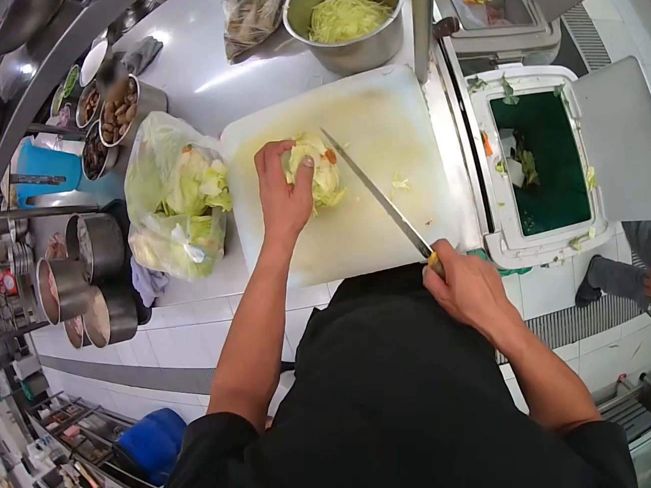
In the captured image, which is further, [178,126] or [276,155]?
[178,126]

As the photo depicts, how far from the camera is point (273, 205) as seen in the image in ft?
1.415

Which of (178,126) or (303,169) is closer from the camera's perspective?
(303,169)

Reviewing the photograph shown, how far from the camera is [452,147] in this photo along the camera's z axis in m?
0.484

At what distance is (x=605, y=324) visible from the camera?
3.558 feet

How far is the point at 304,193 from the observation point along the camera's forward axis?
415 mm

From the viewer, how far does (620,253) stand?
104.0 cm

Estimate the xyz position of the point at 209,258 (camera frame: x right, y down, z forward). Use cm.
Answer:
(-22.4, 2.8, 56.3)

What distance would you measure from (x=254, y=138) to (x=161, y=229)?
23.9 centimetres

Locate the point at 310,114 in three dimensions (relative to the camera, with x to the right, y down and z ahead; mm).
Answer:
(-31, -225, 510)

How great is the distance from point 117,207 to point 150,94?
13.01 inches

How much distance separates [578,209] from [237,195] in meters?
0.873

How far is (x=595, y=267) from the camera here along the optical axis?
972mm

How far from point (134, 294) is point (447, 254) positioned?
2.563 ft

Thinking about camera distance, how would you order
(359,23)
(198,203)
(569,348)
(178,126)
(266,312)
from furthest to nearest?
(569,348) > (198,203) > (178,126) > (359,23) > (266,312)

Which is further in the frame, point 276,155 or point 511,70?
point 511,70

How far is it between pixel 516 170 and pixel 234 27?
99.2 cm

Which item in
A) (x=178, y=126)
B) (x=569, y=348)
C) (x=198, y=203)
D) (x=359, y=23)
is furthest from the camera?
(x=569, y=348)

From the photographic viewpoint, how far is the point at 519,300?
4.029 ft

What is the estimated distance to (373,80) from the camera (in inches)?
18.69

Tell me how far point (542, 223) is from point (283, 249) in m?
0.752

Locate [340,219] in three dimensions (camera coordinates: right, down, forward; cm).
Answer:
(2.6, -4.1, 52.4)

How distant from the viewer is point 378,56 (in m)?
0.476
